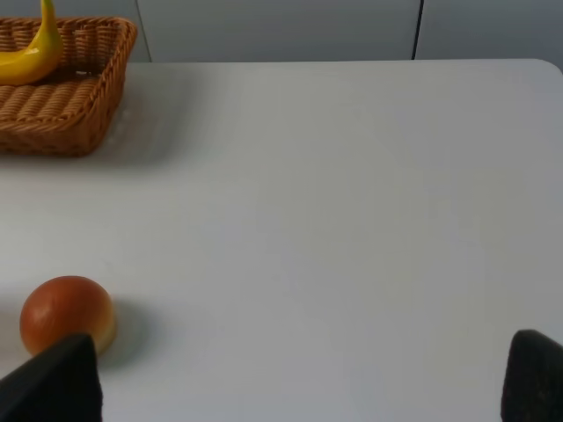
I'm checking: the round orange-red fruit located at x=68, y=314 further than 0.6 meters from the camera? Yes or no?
No.
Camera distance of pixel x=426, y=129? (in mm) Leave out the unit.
583
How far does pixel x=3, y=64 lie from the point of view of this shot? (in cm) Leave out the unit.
61.0
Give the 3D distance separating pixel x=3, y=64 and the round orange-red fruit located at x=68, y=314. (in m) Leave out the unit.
0.371
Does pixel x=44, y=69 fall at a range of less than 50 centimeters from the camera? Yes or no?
No.
